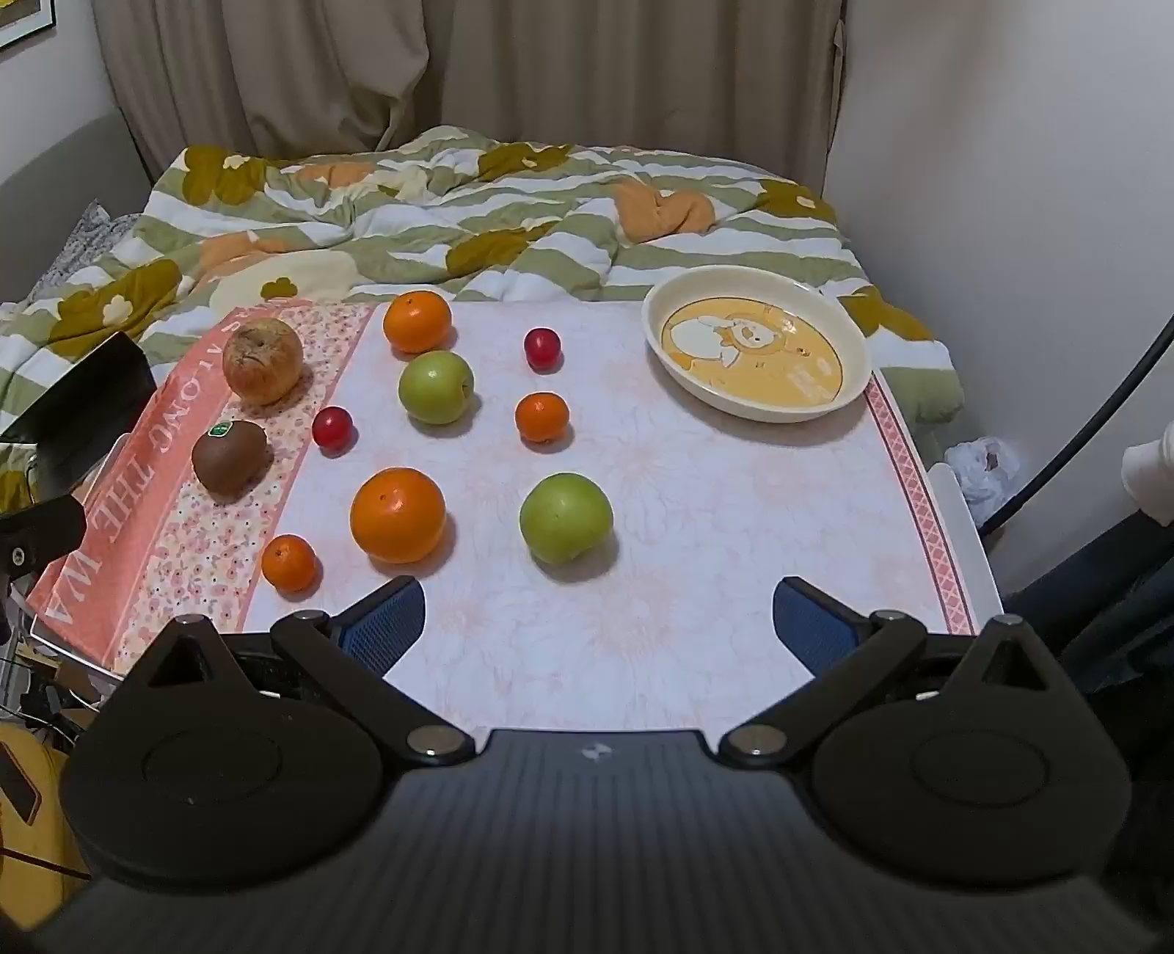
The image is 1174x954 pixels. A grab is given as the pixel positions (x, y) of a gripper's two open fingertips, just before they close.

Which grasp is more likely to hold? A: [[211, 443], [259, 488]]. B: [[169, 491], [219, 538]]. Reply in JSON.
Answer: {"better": "A", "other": "misses"}

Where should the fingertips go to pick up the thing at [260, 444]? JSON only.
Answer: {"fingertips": [[194, 483], [277, 440]]}

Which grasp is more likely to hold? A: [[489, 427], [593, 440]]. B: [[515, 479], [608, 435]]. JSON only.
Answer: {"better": "A", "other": "misses"}

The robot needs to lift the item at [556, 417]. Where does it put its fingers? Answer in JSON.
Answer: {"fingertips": [[498, 427], [586, 433]]}

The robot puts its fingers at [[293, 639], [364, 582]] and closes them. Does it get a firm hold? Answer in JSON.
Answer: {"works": false, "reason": "misses"}

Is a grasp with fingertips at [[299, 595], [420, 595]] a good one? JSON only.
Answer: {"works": false, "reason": "finger_hits_object"}

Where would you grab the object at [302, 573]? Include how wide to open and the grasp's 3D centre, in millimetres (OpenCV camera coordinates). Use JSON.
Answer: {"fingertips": [[262, 599], [327, 542]], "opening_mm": 58, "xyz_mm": [-189, 72, 303]}

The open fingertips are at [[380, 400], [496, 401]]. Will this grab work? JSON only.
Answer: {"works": true}

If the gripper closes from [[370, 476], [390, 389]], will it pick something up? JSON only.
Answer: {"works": false, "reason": "misses"}

